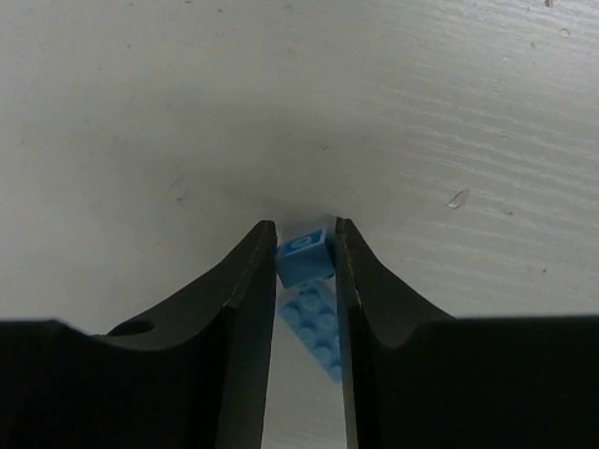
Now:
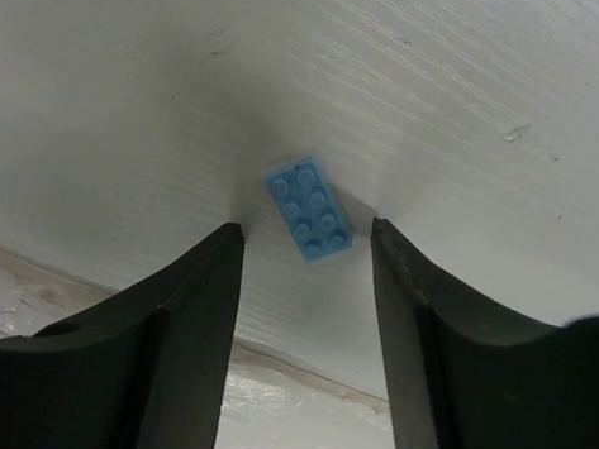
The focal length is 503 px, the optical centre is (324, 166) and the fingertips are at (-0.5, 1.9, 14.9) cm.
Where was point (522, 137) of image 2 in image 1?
[465, 201]
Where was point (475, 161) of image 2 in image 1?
[430, 235]
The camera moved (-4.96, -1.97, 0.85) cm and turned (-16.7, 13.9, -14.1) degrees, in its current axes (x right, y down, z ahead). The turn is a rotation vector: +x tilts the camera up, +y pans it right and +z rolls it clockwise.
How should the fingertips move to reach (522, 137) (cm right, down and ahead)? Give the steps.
Same point in image 1: (465, 201)
Lens distortion: small
With the camera's turn undone = (465, 201) rotated by (16.7, -13.9, 14.1) degrees = (346, 73)
Shift in x = 346 - 522 = -176 px
Pixels from centre = 346 - 324 = 22 px
Depth = (focal length * move right - pixels from centre * move ahead) / shift = (503 * (-4.96) - 22 * 0.85) / (-176) = (-2494.88 - 18.7) / (-176) = -2513.58 / (-176) = 14.3 cm
Right of the camera = (x - centre x) * depth / focal length = (522 - 324) * 14.3 / 503 = 5.6 cm
Down from the camera = (y - centre y) * depth / focal length = (137 - 166) * 14.3 / 503 = -0.8 cm
Offset = (right, down, depth) - fingertips = (5.6, -0.8, 14.3) - (-0.5, 1.9, 14.9) = (6.1, -2.7, -0.6) cm
Between the fingers? no
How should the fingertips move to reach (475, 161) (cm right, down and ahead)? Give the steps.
Same point in image 1: (430, 235)
Lens distortion: small
With the camera's turn undone = (430, 235) rotated by (16.7, -13.9, 14.1) degrees = (305, 97)
Shift in x = 305 - 475 = -170 px
Pixels from centre = 305 - 324 = -19 px
Depth = (focal length * move right - pixels from centre * move ahead) / shift = (503 * (-4.96) - (-19) * 0.85) / (-170) = (-2494.88 - (-16.15)) / (-170) = -2478.73 / (-170) = 14.6 cm
Right of the camera = (x - centre x) * depth / focal length = (475 - 324) * 14.6 / 503 = 4.4 cm
Down from the camera = (y - centre y) * depth / focal length = (161 - 166) * 14.6 / 503 = -0.1 cm
Offset = (right, down, depth) - fingertips = (4.4, -0.1, 14.6) - (-0.5, 1.9, 14.9) = (4.9, -2.0, -0.3) cm
Between the fingers? maybe
